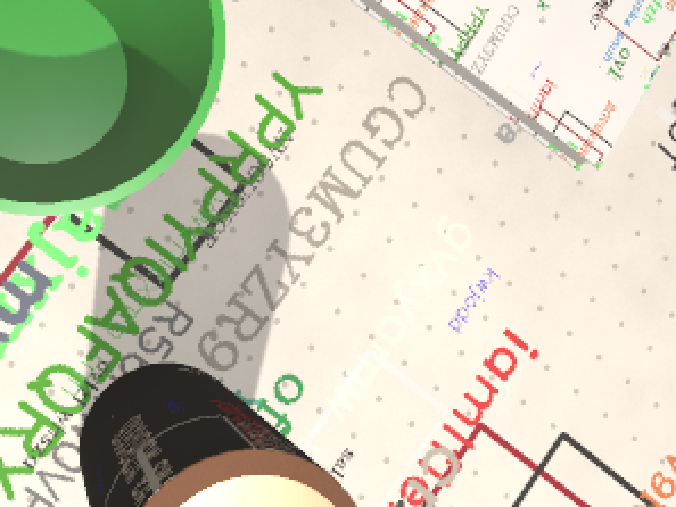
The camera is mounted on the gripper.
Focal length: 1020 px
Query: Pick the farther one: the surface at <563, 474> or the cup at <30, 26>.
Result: Of the surface at <563, 474> and the cup at <30, 26>, the one sitting further away is the surface at <563, 474>.
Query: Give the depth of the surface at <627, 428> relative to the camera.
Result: The range from the camera to the surface at <627, 428> is 0.38 metres.
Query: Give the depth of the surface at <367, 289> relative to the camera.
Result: From the viewpoint of this photo, the surface at <367, 289> is 0.35 metres away.
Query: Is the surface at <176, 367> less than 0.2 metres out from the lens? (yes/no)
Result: no
